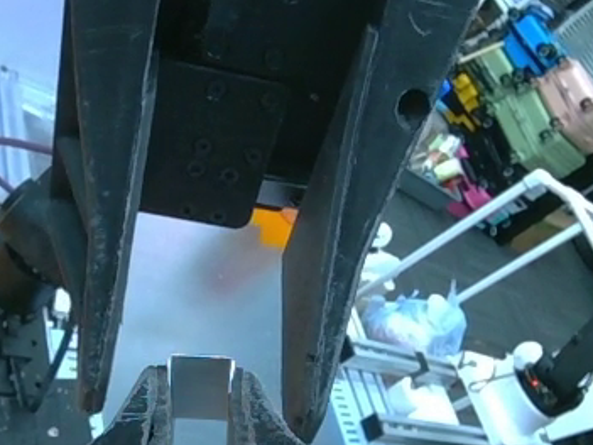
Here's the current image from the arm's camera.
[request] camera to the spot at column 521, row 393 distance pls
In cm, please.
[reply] 108.8
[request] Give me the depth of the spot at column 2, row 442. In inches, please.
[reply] 20.6
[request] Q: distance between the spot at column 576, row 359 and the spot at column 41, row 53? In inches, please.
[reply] 32.3
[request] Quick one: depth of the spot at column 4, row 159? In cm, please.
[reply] 71.9
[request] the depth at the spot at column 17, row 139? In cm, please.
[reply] 74.9
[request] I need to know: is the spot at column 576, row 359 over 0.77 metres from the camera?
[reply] yep
